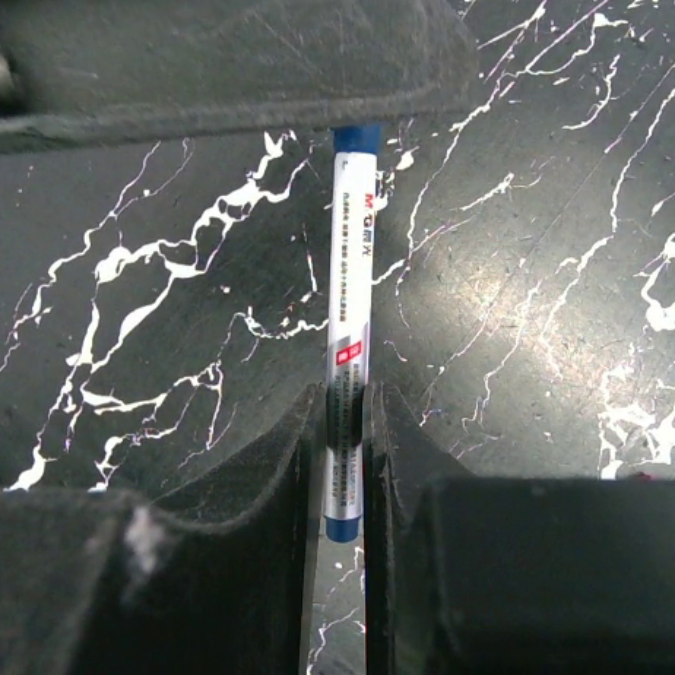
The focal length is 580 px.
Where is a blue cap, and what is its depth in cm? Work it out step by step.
Location: (358, 138)
Opposite edges: (335, 139), (379, 139)
Apparent size = 379 − 335 = 44 px
True size ≈ 1.0 cm
Depth = focal length × true size / apparent size = 580 × 1.0 / 44 = 13.2 cm
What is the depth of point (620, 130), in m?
0.25
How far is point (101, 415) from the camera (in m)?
0.27
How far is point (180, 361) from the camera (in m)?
0.27
